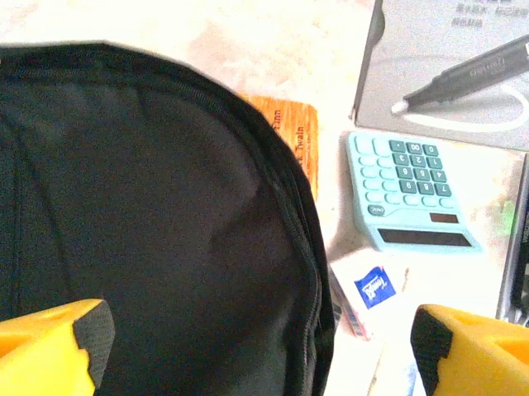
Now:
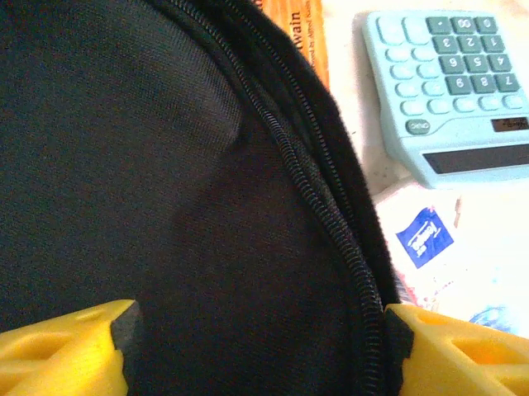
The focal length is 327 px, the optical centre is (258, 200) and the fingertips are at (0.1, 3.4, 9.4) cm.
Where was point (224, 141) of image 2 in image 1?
[248, 195]
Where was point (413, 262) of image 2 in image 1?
[365, 304]
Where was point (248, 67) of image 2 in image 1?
[266, 158]
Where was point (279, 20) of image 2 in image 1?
[289, 130]
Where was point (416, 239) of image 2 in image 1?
[368, 287]
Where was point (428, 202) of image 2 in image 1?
[380, 263]
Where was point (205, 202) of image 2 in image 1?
[230, 227]
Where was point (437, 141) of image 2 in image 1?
[389, 221]
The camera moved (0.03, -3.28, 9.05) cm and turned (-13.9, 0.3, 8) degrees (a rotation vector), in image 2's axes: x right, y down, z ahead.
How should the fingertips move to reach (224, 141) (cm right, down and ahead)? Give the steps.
Same point in image 1: (248, 195)
Lens distortion: small
Without the rotation = (248, 195) rotated by (13.9, -0.3, -8) degrees = (240, 116)
Disparity in y = 116 - 141 = -25 px
Pixels from centre = 116 - 200 = -84 px
Depth = (focal length · move down - pixels from centre · move ahead) / disparity = (327 · (-3.28) - (-84) · 9.05) / (-25) = (-1072.56 - (-760.2)) / (-25) = -312.36 / (-25) = 12.5 cm
Right of the camera = (x - centre x) · depth / focal length = (224 - 258) · 12.5 / 327 = -1.3 cm
Down from the camera = (y - centre y) · depth / focal length = (141 - 200) · 12.5 / 327 = -2.3 cm
Offset = (right, down, depth) - fingertips = (-1.3, -2.3, 12.5) - (0.1, 3.4, 9.4) = (-1.4, -5.7, 3.1) cm
Would the fingertips close on that exact spot? no
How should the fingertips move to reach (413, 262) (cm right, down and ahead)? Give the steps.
Same point in image 1: (365, 304)
Lens distortion: small
Without the rotation = (365, 304) rotated by (13.9, -0.3, -8) degrees = (366, 207)
Disparity in y = 207 - 262 = -55 px
Pixels from centre = 207 - 200 = 7 px
Depth = (focal length · move down - pixels from centre · move ahead) / disparity = (327 · (-3.28) - 7 · 9.05) / (-55) = (-1072.56 - 63.35) / (-55) = -1135.91 / (-55) = 20.7 cm
Right of the camera = (x - centre x) · depth / focal length = (413 - 258) · 20.7 / 327 = 9.8 cm
Down from the camera = (y - centre y) · depth / focal length = (262 - 200) · 20.7 / 327 = 3.9 cm
Offset = (right, down, depth) - fingertips = (9.8, 3.9, 20.7) - (0.1, 3.4, 9.4) = (9.7, 0.5, 11.3) cm
Would the fingertips close on that exact spot? no
